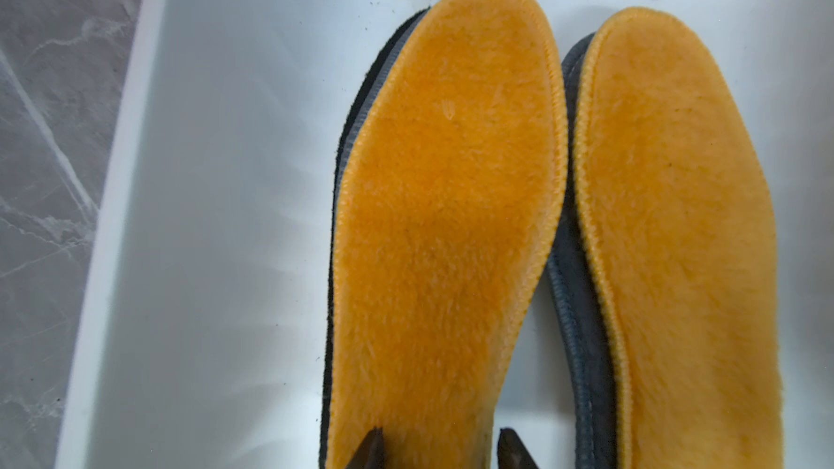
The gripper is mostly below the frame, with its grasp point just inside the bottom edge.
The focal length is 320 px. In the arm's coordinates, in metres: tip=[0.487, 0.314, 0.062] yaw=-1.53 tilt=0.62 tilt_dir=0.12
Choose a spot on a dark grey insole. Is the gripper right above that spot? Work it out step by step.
Dark grey insole: pixel (580, 309)
Going straight down, the gripper lands at: (443, 448)
Gap right in the picture ≈ 0.049 m
Gap up in the picture ≈ 0.040 m
Picture right, in the arm's axes = (cos(yaw), sin(yaw)) = (cos(-1.53), sin(-1.53)) = (0.041, -0.999)
Picture up, in the arm's axes = (-sin(yaw), cos(yaw)) = (0.999, 0.041)
Move = gap right · picture right + gap up · picture up = 0.049 · (0.041, -0.999) + 0.040 · (0.999, 0.041) = (0.042, -0.047) m
Goal = tip + move = (0.487, 0.314) + (0.042, -0.047) = (0.529, 0.267) m
Length of the move = √(0.042² + (-0.047)²) = 0.063 m
Lined up (within 0.02 m)? 0.063 ≥ 0.02, so no
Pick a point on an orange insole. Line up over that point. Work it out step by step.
Orange insole: pixel (439, 211)
Going straight down, the gripper lands at: (443, 448)
Gap right in the picture ≈ -0.001 m
Gap up in the picture ≈ 0.068 m
Picture right, in the arm's axes = (cos(yaw), sin(yaw)) = (cos(-1.53), sin(-1.53)) = (0.041, -0.999)
Picture up, in the arm's axes = (-sin(yaw), cos(yaw)) = (0.999, 0.041)
Move = gap right · picture right + gap up · picture up = -0.001 · (0.041, -0.999) + 0.068 · (0.999, 0.041) = (0.068, 0.004) m
Goal = tip + move = (0.487, 0.314) + (0.068, 0.004) = (0.555, 0.318) m
Length of the move = √(0.068² + 0.004²) = 0.068 m
Lined up to begin with (within 0.02 m)? 0.068 ≥ 0.02, so no
